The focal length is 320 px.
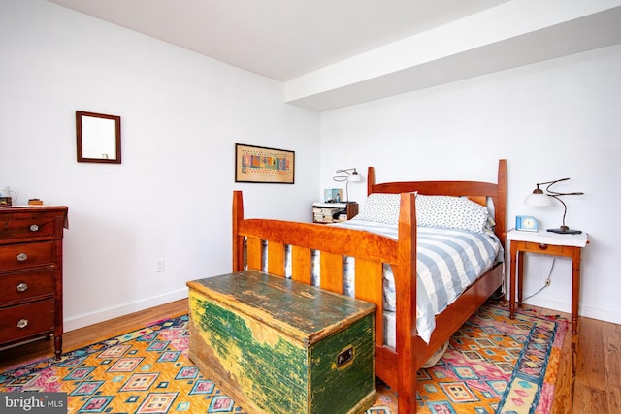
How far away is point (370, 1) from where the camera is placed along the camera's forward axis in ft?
7.19

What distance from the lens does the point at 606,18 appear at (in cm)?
200

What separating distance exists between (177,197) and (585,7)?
327 cm

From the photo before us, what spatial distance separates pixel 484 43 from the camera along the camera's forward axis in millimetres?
2303

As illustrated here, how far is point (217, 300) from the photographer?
163 cm

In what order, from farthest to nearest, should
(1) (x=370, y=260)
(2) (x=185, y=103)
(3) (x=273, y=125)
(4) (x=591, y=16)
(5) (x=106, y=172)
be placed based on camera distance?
1. (3) (x=273, y=125)
2. (2) (x=185, y=103)
3. (5) (x=106, y=172)
4. (4) (x=591, y=16)
5. (1) (x=370, y=260)

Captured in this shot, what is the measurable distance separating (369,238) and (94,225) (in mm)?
2127

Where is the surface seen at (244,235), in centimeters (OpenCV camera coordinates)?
(-48, 20, 231)

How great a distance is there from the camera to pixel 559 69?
2.62 m

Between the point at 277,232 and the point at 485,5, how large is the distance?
2130mm

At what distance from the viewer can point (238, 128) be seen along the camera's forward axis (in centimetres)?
337

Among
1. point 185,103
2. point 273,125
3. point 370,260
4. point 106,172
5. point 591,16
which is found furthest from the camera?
point 273,125

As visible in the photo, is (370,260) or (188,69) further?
(188,69)

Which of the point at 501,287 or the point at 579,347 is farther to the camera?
the point at 501,287

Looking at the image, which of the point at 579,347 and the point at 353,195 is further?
the point at 353,195

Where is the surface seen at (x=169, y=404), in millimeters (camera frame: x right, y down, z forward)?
(-679, 952, 1531)

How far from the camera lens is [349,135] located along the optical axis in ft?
13.3

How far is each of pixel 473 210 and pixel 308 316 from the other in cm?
206

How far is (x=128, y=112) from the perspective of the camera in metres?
2.58

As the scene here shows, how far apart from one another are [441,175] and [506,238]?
3.02 feet

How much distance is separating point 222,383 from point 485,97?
3153mm

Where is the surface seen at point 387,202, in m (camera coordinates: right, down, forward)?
(0.77, -0.05, 3.17)

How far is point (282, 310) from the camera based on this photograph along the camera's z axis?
4.72 feet
